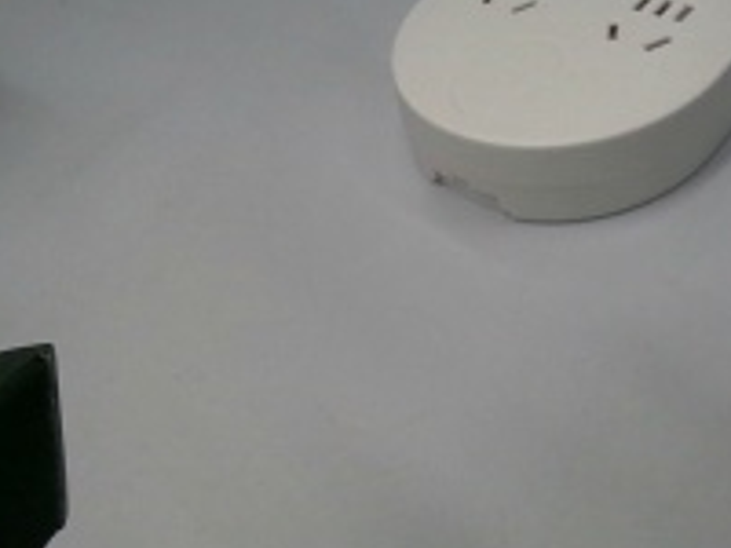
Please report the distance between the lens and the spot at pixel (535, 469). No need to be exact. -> 7 inches
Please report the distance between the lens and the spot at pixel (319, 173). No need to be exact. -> 10 inches
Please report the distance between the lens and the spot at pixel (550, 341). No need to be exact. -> 8 inches
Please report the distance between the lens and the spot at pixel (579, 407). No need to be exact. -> 7 inches
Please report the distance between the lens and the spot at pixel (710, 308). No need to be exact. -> 8 inches
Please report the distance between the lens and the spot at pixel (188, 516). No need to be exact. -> 8 inches
